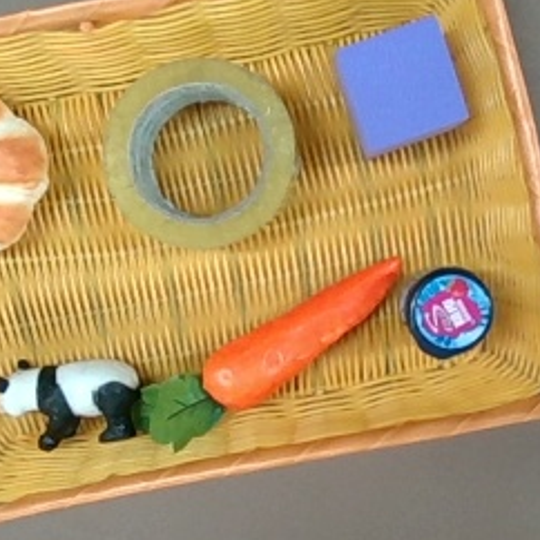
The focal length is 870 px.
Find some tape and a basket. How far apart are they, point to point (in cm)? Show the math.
Tape: pixel (186, 83), depth ≈ 50.3 cm
Basket: pixel (88, 286), depth ≈ 55.6 cm
Gap in the image plane ≈ 13.8 cm
Depth gap = 55.6 - 50.3 = 5.3 cm
Straight-line distance = sqrt(gap in the image plane^2 + depth gap^2) = sqrt(13.8^2 + 5.3^2) = 14.8 cm
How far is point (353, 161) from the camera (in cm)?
55.2
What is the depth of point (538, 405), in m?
0.50
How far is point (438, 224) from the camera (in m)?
0.55
